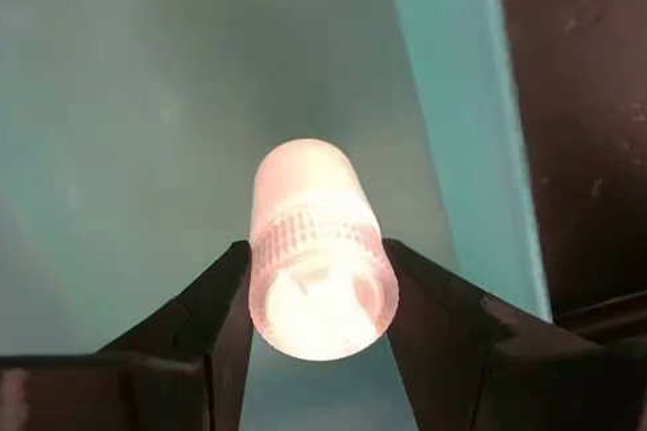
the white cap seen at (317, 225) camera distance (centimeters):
9.5
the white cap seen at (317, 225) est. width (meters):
0.030
